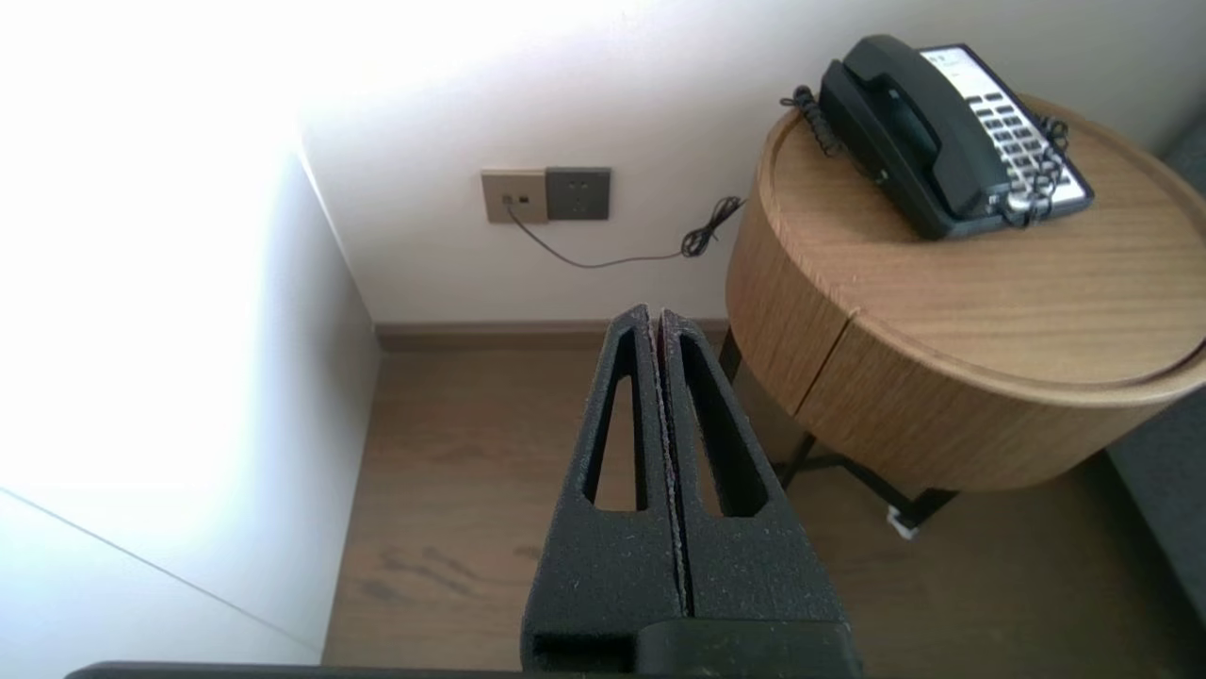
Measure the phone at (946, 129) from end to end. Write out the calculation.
Real size: about 21.2 cm
Edges: (864, 38), (1032, 223)
Apparent size = sqrt((1032 - 864)^2 + (223 - 38)^2) = 250 px
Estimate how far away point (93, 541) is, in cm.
43.0
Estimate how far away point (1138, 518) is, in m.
0.866
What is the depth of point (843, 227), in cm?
50.2
